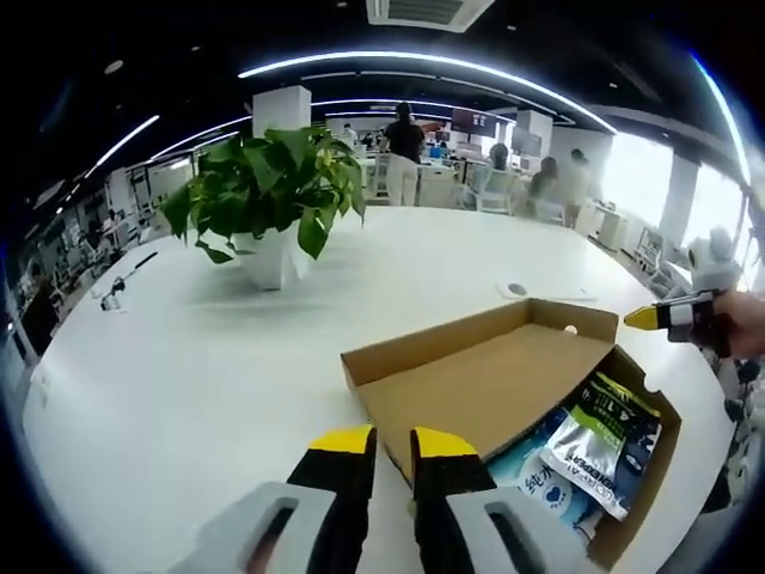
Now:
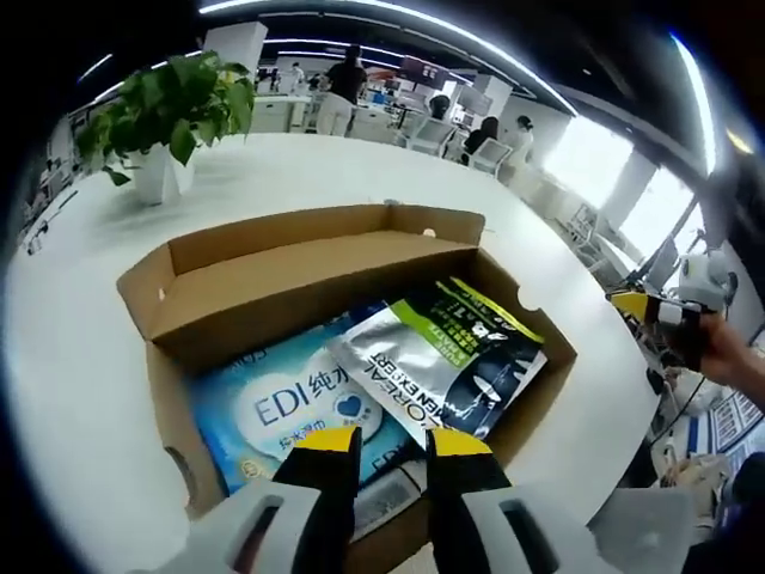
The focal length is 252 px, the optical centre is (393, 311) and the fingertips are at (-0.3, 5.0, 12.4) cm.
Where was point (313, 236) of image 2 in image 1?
[475, 340]
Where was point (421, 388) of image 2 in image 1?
[600, 472]
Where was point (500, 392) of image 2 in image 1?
[640, 463]
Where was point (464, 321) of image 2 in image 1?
[614, 413]
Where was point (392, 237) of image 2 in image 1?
[543, 338]
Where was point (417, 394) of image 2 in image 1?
[599, 477]
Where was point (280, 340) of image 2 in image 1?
[499, 456]
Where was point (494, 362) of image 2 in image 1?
[635, 441]
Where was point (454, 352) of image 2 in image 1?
[613, 440]
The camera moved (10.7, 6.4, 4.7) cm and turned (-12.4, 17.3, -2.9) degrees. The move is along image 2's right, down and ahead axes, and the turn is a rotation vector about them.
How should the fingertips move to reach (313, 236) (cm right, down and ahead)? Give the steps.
Match in image 1: (475, 340)
Lens distortion: too large to triangulate
Depth by eye ≈ 29.0 cm
Right of the camera ≈ -9.9 cm
Down from the camera ≈ -9.3 cm
From the fingertips = (right, down, depth) − fingertips = (-9.9, -9.3, 29.0) − (-0.3, 5.0, 12.4) = (-9.6, -14.3, 16.6) cm
If I closed now, would that point be between the fingertips? no
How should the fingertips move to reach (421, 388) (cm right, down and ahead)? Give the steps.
Match in image 1: (600, 472)
Lens distortion: too large to triangulate
Depth by eye ≈ 15.5 cm
Right of the camera ≈ 1.8 cm
Down from the camera ≈ 4.9 cm
From the fingertips = (right, down, depth) − fingertips = (1.8, 4.9, 15.5) − (-0.3, 5.0, 12.4) = (2.1, -0.1, 3.1) cm
If I closed now, would that point be between the fingertips? no
